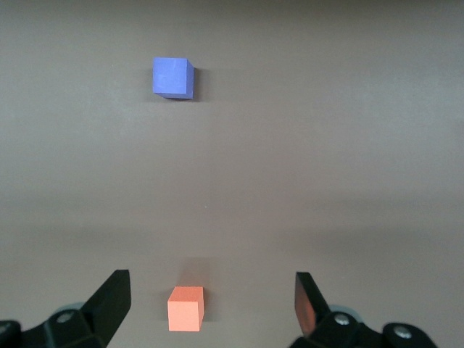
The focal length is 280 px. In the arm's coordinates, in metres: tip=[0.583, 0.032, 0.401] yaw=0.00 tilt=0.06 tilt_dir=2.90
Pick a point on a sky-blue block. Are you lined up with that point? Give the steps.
Sky-blue block: at (172, 72)
Spot straight below the gripper: (238, 184)
Offset right in the image ≈ -0.107 m
Offset up in the image ≈ 0.204 m
Image right, in the arm's axes = (cos(yaw), sin(yaw)) = (cos(0.00), sin(0.00)) = (1.000, 0.000)
Image up, in the arm's axes = (-sin(yaw), cos(yaw)) = (0.000, 1.000)
Move = offset right × image right + offset up × image up = -0.107 × (1.000, 0.000) + 0.204 × (0.000, 1.000) = (-0.107, 0.204) m
Goal = tip + move = (0.583, 0.032) + (-0.107, 0.204) = (0.476, 0.236) m
Distance to move = √((-0.107)² + 0.204²) = 0.230 m
Lined up (within 0.02 m)? 0.230 ≥ 0.02, so no
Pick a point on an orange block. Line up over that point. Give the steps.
Orange block: at (185, 304)
Spot straight below the gripper: (238, 184)
Offset right in the image ≈ -0.103 m
Offset up in the image ≈ -0.227 m
Image right, in the arm's axes = (cos(yaw), sin(yaw)) = (cos(0.00), sin(0.00)) = (1.000, 0.000)
Image up, in the arm's axes = (-sin(yaw), cos(yaw)) = (0.000, 1.000)
Move = offset right × image right + offset up × image up = -0.103 × (1.000, 0.000) + (-0.227) × (0.000, 1.000) = (-0.103, -0.227) m
Goal = tip + move = (0.583, 0.032) + (-0.103, -0.227) = (0.480, -0.195) m
Distance to move = √((-0.103)² + (-0.227)²) = 0.249 m
Lined up before the move (within 0.02 m)? 0.249 ≥ 0.02, so no
